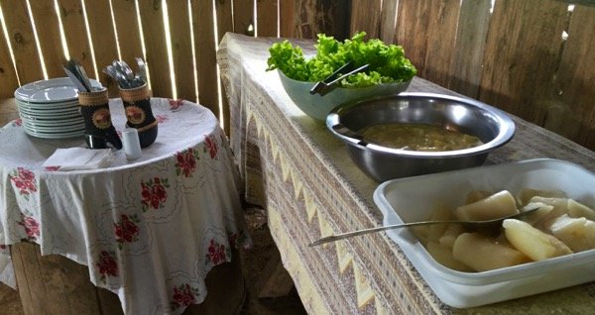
bigger one? the spoon @ (423, 223) vs the white plate @ (50, 90)
The spoon is the bigger object.
Does the cooked potato piece @ (485, 253) measure less than 9 cm from side to side? Reply YES or NO.
YES
How far back from the lens is the spoon @ (423, 223) (cm)?
81.5 cm.
